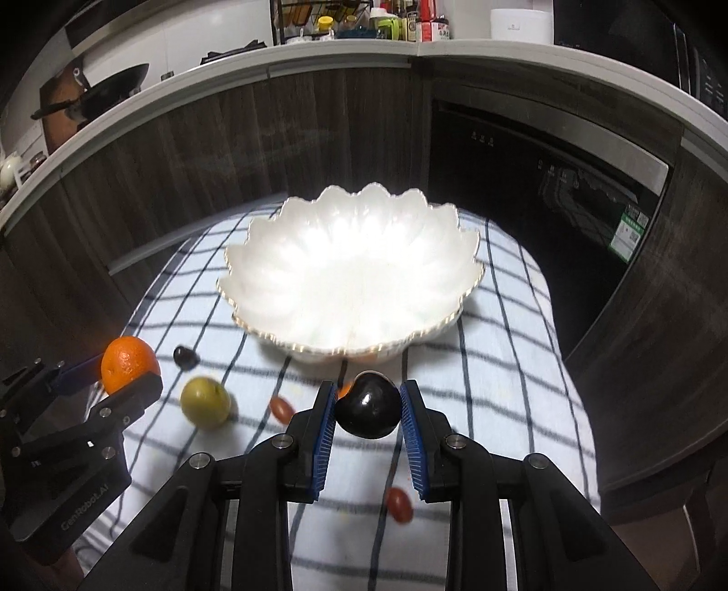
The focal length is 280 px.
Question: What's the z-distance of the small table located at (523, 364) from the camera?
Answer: approximately 24.4 cm

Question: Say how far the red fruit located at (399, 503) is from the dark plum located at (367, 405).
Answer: approximately 11.6 cm

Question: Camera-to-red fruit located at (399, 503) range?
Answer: approximately 16.5 cm

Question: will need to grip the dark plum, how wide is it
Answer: approximately 2.6 cm

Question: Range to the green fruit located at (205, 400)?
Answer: approximately 20.0 cm

